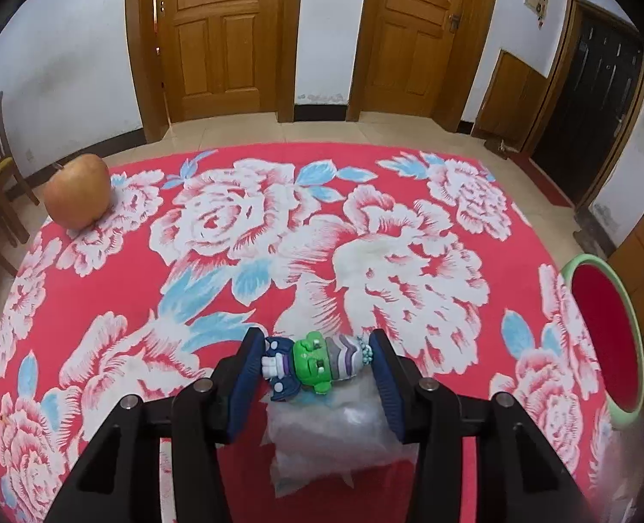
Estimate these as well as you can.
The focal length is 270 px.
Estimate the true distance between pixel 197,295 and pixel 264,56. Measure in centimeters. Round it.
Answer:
Approximately 177 cm.
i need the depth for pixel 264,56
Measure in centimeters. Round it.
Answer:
Approximately 128 cm.
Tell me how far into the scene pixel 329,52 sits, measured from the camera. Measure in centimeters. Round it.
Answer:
Approximately 120 cm.
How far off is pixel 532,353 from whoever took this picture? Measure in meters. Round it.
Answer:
Approximately 0.13 m.
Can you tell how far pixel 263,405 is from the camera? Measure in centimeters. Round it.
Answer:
Approximately 11 cm.
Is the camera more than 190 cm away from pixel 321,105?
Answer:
No.
